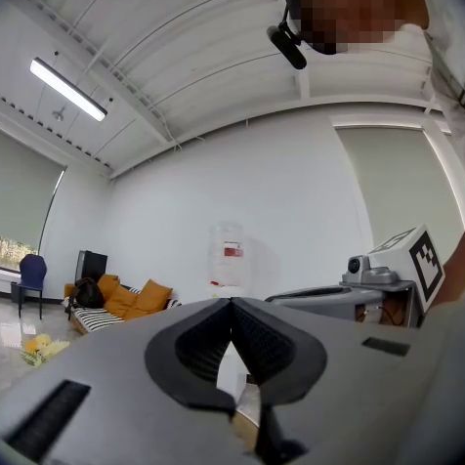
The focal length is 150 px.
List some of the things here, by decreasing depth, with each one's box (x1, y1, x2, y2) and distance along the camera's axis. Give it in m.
- orange cushion: [98, 275, 119, 302], 1.659 m
- orange cushion: [105, 285, 139, 319], 1.372 m
- orange cushion: [135, 279, 173, 314], 1.292 m
- clear plastic water jug: [209, 222, 244, 286], 1.052 m

